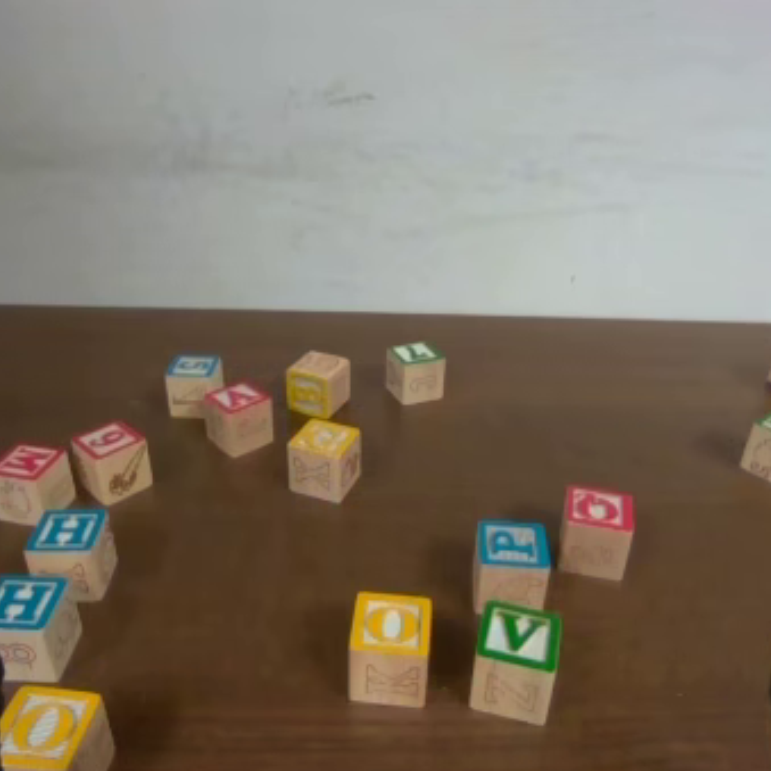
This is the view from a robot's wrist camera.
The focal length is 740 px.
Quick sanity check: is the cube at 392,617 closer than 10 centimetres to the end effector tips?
No.
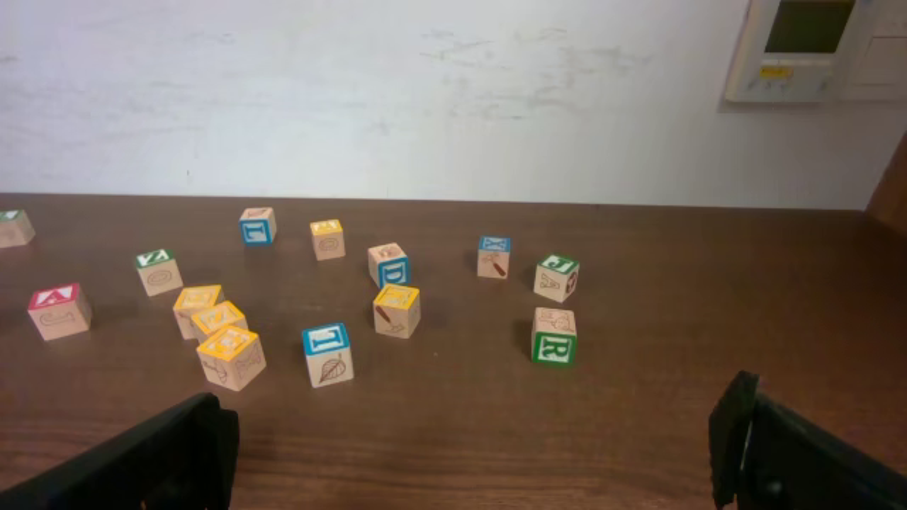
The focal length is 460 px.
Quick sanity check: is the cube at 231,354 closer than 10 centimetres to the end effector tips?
No.
